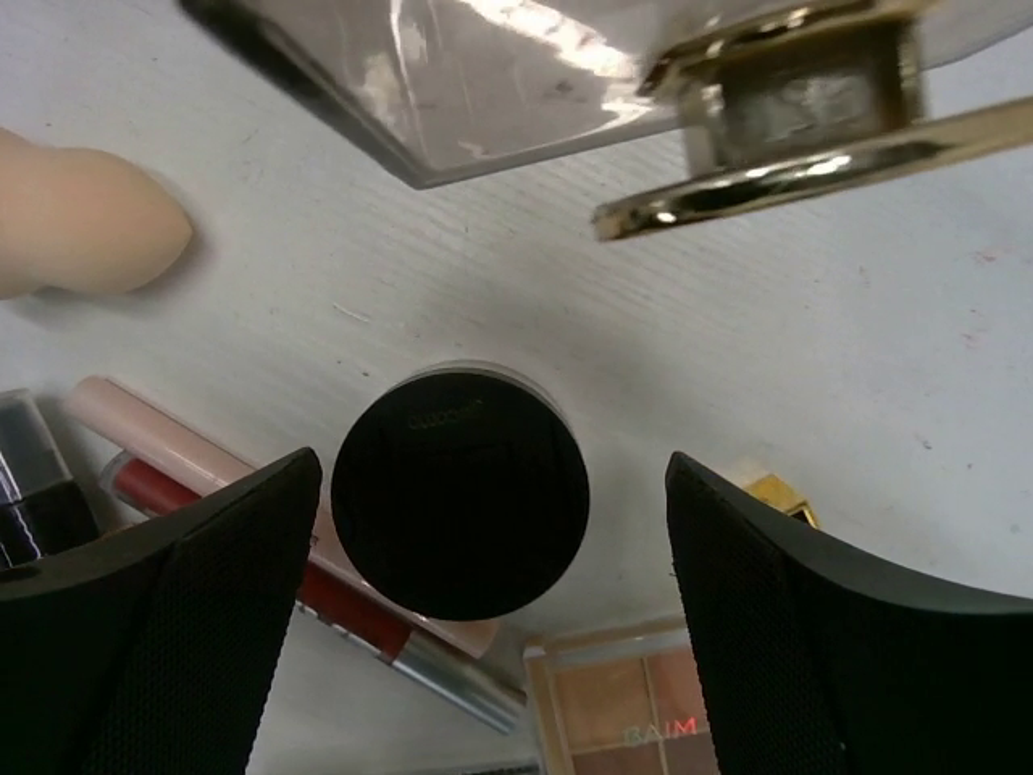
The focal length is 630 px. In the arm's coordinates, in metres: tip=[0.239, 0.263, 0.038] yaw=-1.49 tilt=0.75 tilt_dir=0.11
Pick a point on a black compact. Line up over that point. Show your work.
Black compact: pixel (459, 493)
Spot straight below the gripper: (490, 466)
Offset right in the picture ≈ -0.008 m
Offset up in the picture ≈ -0.006 m
Picture right, in the arm's axes = (cos(yaw), sin(yaw)) = (cos(-1.49), sin(-1.49)) = (0.081, -0.997)
Picture up, in the arm's axes = (-sin(yaw), cos(yaw)) = (0.997, 0.081)
Move = offset right * picture right + offset up * picture up = -0.008 * (0.081, -0.997) + (-0.006) * (0.997, 0.081) = (-0.007, 0.007) m
Target = tip + move = (0.239, 0.263) + (-0.007, 0.007) = (0.232, 0.270) m
Length of the move = sqrt((-0.007)^2 + 0.007^2) = 0.010 m
Lined up before the move (within 0.02 m)? 0.010 < 0.02, so yes
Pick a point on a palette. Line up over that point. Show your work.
Palette: pixel (622, 703)
Spot straight below the gripper: (490, 466)
Offset right in the picture ≈ 0.037 m
Offset up in the picture ≈ -0.075 m
Picture right, in the arm's axes = (cos(yaw), sin(yaw)) = (cos(-1.49), sin(-1.49)) = (0.081, -0.997)
Picture up, in the arm's axes = (-sin(yaw), cos(yaw)) = (0.997, 0.081)
Move = offset right * picture right + offset up * picture up = 0.037 * (0.081, -0.997) + (-0.075) * (0.997, 0.081) = (-0.072, -0.043) m
Target = tip + move = (0.239, 0.263) + (-0.072, -0.043) = (0.167, 0.220) m
Length of the move = sqrt((-0.072)^2 + (-0.043)^2) = 0.084 m
Lined up before the move (within 0.02 m)? 0.084 >= 0.02, so no
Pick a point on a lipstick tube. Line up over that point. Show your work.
Lipstick tube: pixel (338, 622)
Spot straight below the gripper: (490, 466)
Offset right in the picture ≈ -0.043 m
Offset up in the picture ≈ -0.049 m
Picture right, in the arm's axes = (cos(yaw), sin(yaw)) = (cos(-1.49), sin(-1.49)) = (0.081, -0.997)
Picture up, in the arm's axes = (-sin(yaw), cos(yaw)) = (0.997, 0.081)
Move = offset right * picture right + offset up * picture up = -0.043 * (0.081, -0.997) + (-0.049) * (0.997, 0.081) = (-0.052, 0.039) m
Target = tip + move = (0.239, 0.263) + (-0.052, 0.039) = (0.187, 0.302) m
Length of the move = sqrt((-0.052)^2 + 0.039^2) = 0.065 m
Lined up before the move (within 0.02 m)? 0.065 >= 0.02, so no
